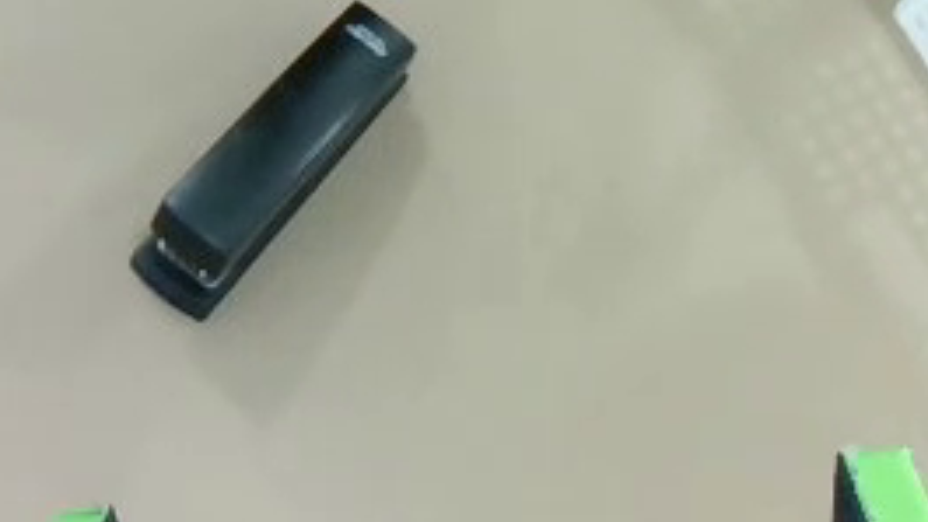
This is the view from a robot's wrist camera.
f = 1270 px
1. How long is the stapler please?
12.0 cm
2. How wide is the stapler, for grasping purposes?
3.5 cm
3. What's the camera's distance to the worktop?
43.9 cm
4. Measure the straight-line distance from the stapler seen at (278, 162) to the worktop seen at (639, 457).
17.0 cm
